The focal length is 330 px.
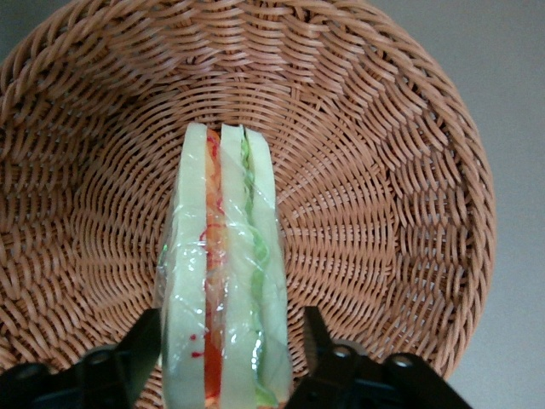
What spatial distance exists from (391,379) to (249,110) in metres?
0.165

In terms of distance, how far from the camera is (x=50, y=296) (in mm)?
205

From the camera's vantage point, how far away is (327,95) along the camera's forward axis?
0.677 ft

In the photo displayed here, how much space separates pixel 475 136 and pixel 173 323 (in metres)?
0.173

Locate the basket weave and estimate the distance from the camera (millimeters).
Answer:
(383,170), 216 millimeters

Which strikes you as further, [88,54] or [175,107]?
[175,107]

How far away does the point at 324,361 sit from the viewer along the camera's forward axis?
0.108 m

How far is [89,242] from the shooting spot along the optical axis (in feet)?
0.705

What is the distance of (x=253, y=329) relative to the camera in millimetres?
125

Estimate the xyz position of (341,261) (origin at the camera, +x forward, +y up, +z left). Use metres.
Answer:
(0.223, -0.035, -0.045)

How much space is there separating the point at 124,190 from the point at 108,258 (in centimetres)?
4.6

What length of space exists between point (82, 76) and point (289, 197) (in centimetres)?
13.7

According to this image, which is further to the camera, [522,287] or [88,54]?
[522,287]

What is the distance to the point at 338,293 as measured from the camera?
0.741 ft

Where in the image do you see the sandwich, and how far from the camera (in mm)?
(223, 256), 140 mm

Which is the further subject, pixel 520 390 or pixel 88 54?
pixel 520 390

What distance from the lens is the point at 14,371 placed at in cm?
9.8

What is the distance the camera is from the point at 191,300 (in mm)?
125

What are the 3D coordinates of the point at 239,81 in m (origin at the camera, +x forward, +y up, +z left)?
(0.205, 0.079, 0.022)
